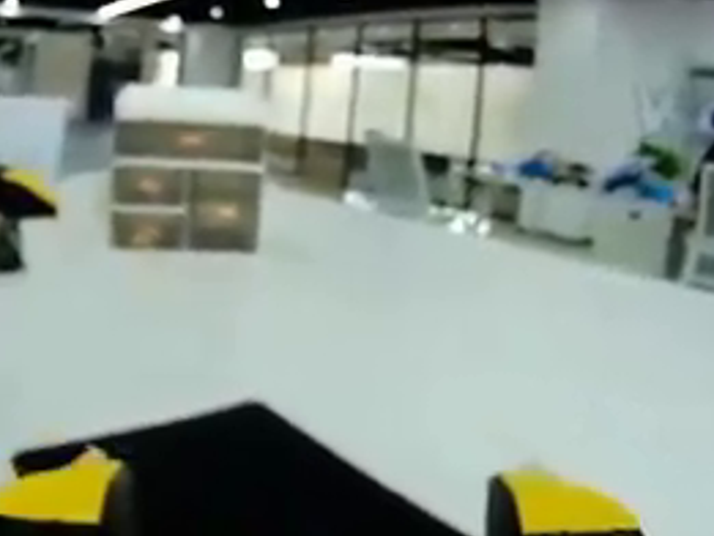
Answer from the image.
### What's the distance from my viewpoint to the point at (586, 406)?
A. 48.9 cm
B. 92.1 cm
A

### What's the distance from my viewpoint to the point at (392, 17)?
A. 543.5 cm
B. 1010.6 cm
A

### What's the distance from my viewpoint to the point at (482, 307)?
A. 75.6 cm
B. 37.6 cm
A

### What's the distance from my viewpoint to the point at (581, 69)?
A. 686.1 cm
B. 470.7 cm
B

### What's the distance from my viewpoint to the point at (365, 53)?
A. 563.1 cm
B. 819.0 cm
A

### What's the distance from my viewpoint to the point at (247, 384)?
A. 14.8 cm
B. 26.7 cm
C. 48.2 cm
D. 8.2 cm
C

